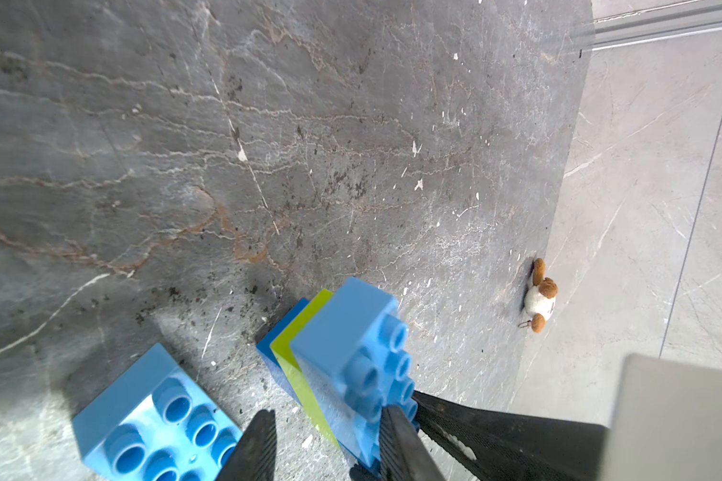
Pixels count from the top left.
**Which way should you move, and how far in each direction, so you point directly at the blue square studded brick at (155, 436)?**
left: 5 cm, down: 1 cm

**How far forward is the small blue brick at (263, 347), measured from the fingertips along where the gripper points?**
5 cm

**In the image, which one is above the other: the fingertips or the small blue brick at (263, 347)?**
the small blue brick at (263, 347)

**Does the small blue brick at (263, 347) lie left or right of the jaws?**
left

